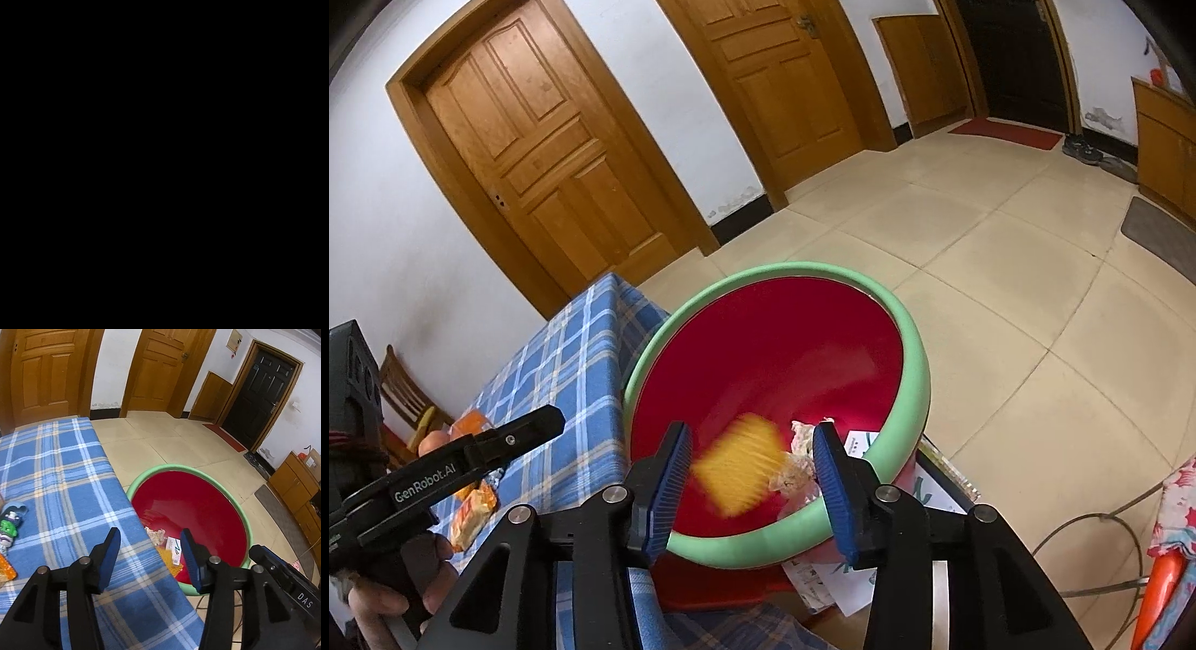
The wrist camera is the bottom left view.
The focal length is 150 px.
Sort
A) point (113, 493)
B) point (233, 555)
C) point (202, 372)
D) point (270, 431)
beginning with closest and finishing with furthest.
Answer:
point (113, 493)
point (233, 555)
point (202, 372)
point (270, 431)

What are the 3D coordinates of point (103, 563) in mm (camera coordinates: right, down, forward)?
(-31, 41, 73)

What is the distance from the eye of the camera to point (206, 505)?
1.153 ft

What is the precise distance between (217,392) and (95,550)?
270.1cm

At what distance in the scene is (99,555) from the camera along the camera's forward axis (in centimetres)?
7.7

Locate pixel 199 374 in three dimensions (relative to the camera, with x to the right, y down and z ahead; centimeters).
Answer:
(55.6, -158.0, 160.7)

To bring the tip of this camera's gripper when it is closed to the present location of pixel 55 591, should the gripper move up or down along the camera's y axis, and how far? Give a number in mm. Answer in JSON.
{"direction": "down", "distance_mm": 18}

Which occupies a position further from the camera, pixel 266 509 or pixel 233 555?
pixel 266 509

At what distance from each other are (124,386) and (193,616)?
1727 mm

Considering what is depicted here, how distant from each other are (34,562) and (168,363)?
2.199 metres

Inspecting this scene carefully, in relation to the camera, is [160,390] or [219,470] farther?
[160,390]

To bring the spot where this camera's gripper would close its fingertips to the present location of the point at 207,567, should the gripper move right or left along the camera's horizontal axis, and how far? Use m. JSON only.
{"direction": "right", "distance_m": 0.034}

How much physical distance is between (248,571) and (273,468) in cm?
256.9

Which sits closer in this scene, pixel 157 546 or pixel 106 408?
pixel 157 546

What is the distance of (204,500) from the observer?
0.348 meters

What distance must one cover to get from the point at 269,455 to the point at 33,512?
268.8 centimetres

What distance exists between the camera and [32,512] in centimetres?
13.8

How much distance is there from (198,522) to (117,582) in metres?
0.295

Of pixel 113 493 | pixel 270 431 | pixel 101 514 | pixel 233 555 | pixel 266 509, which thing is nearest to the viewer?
pixel 101 514

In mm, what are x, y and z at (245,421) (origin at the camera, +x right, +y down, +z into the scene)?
(1507, -1187, 2183)

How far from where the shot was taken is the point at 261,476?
1.762 metres

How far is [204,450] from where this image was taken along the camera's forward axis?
1642 millimetres

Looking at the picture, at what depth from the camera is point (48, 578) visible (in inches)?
2.07

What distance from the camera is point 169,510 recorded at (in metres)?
0.394

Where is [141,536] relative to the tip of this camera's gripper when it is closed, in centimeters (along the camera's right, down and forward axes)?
(-1.5, 1.9, 4.2)

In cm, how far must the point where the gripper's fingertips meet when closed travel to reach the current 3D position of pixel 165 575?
6.3

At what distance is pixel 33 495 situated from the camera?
15.1 cm
